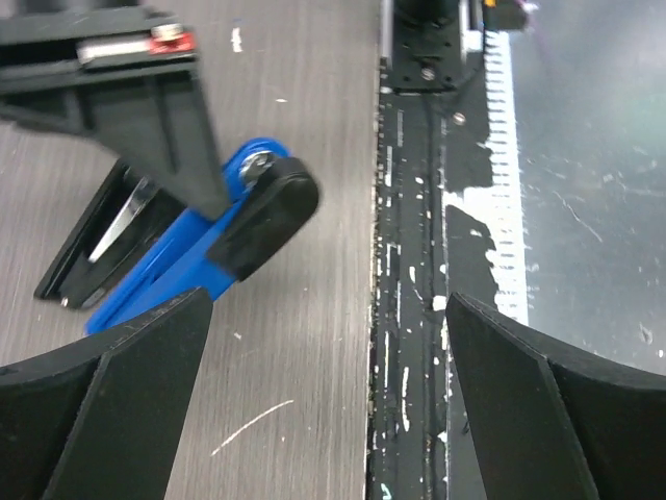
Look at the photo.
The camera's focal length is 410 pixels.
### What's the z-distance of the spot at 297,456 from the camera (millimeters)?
Around 329 mm.

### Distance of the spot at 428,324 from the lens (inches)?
14 in.

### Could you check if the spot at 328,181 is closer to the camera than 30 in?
yes

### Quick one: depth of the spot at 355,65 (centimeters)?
Roughly 42 cm.

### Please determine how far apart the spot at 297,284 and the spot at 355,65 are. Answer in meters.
0.23 m or so.

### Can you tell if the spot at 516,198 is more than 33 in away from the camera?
no

